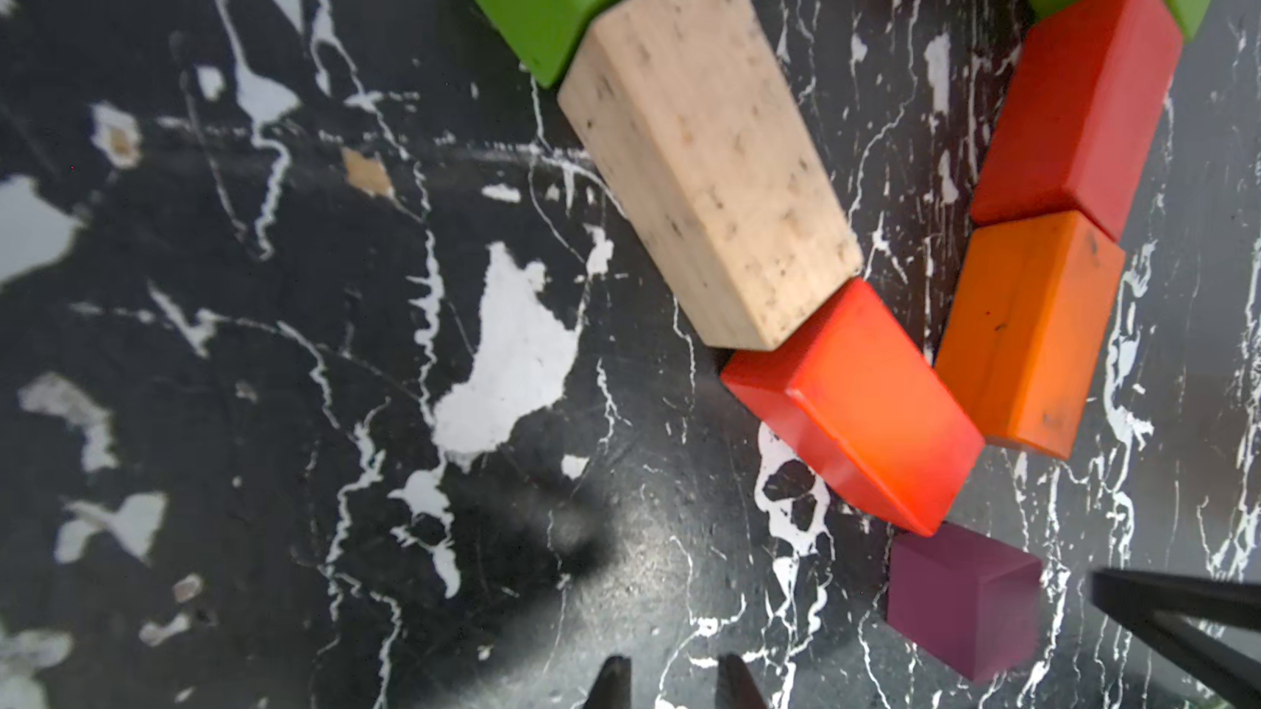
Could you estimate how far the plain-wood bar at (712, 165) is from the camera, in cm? 8.6 centimetres
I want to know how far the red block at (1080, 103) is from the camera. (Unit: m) 0.130 metres
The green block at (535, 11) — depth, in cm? 8.2 centimetres
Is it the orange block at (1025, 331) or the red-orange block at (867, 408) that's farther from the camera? the orange block
